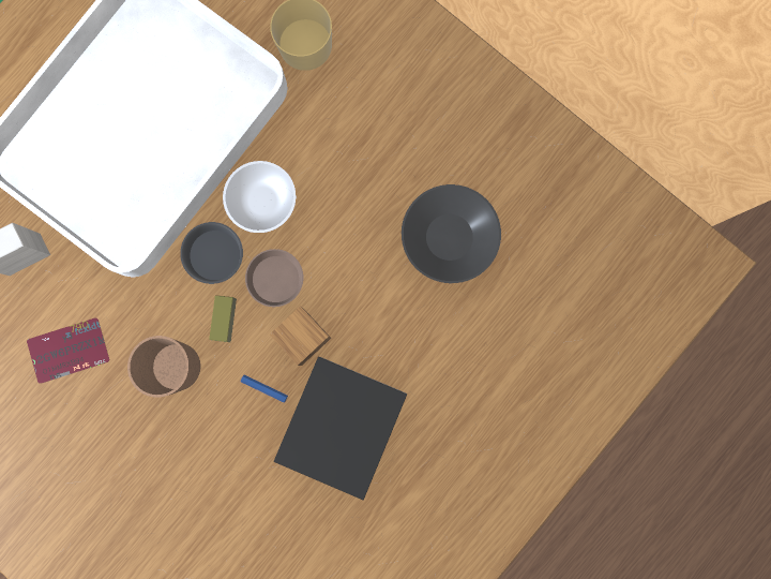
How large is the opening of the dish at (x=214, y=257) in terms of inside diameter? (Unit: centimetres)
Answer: 6.8 cm
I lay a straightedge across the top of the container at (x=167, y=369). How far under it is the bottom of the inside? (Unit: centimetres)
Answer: 7.2 cm
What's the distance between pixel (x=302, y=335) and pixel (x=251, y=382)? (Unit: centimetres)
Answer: 9.0 cm
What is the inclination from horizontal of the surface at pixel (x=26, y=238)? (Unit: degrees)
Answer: 89°
